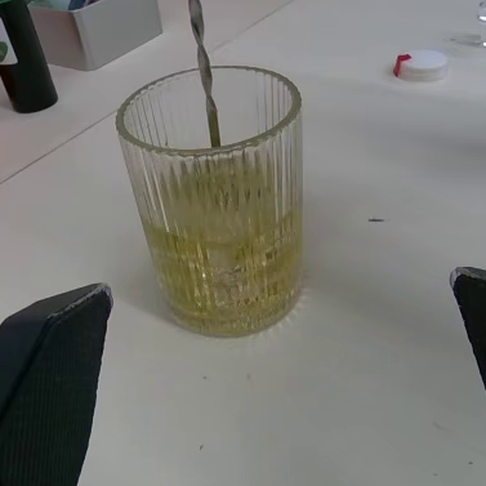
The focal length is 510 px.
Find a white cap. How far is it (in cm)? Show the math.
Pixel: (423, 65)
Edge pixels: (395, 65), (447, 65)
Apparent size = 447 - 395 = 52 px
Actual size ~ 3.9 cm
Distance = focal length * actual size / apparent size = 510 * 3.9 / 52 = 38.2 cm
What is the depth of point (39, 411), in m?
0.067
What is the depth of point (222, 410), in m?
0.196
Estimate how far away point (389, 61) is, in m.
0.416
